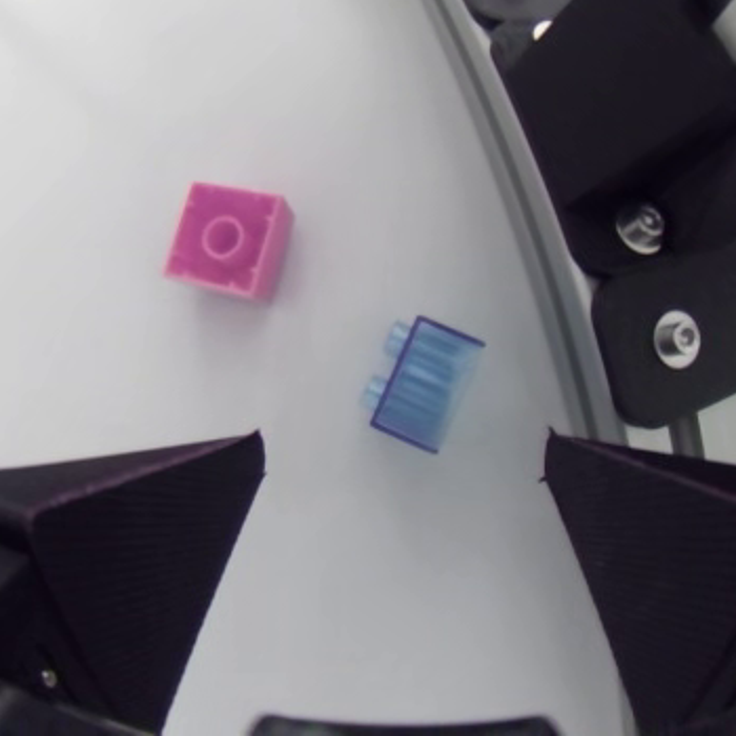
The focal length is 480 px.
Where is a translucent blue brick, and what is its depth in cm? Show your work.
Pixel: (423, 379)
Edge pixels: (394, 435), (443, 326)
Size in pixels = √((443 − 394)² + (435 − 326)²) = 120 px
Physical size ≈ 3.1 cm
Depth = focal length × physical size ÷ size in pixels = 480 × 3.1 ÷ 120 = 12.4 cm
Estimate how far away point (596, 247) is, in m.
0.110
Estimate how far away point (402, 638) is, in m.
0.139
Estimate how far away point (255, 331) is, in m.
0.152
